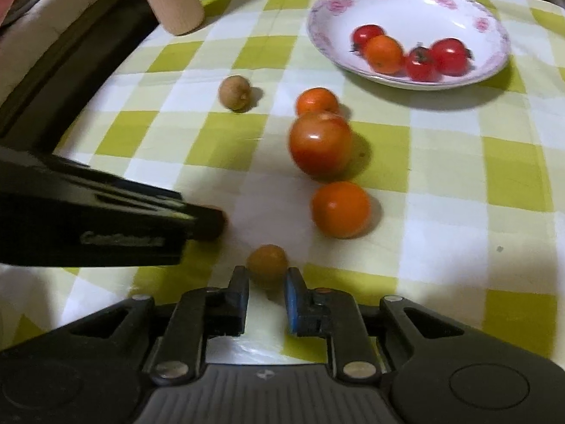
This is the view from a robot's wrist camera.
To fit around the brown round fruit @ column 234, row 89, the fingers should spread 1.1 inches.
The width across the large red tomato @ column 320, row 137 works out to 1.5 inches.
